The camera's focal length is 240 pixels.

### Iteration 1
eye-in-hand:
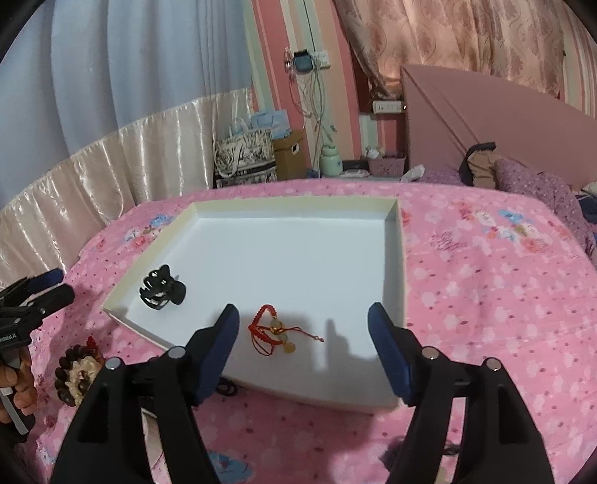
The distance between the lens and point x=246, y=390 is sixteen centimetres.
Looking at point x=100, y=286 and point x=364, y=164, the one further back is point x=364, y=164.
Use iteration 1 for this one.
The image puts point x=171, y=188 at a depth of seventy-three centimetres.

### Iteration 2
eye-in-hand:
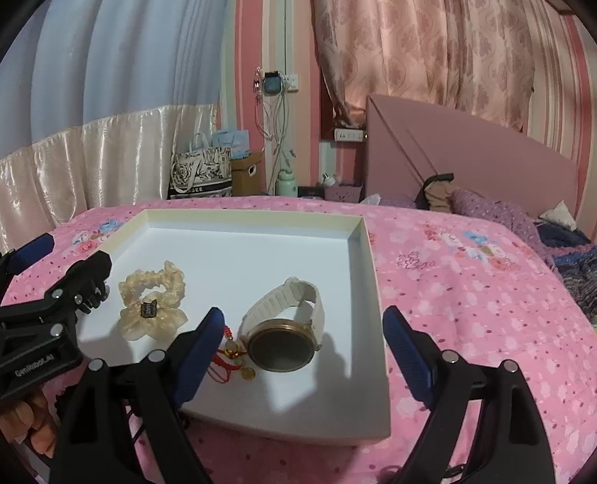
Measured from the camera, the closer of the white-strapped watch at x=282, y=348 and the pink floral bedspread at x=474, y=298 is the white-strapped watch.
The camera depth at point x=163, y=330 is seventeen centimetres.
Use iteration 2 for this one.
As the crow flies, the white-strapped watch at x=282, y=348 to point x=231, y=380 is five centimetres.
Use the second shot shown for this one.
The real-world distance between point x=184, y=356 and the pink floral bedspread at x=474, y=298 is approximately twenty-four centimetres.
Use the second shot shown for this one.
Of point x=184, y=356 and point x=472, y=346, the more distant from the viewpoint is point x=472, y=346.
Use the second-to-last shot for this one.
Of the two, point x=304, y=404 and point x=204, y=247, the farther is point x=204, y=247.
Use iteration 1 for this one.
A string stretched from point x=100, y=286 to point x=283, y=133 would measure one hundred one centimetres.
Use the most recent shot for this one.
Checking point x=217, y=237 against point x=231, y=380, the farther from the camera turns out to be point x=217, y=237.
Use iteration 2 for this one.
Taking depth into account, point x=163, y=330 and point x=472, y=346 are twenty-six centimetres apart.
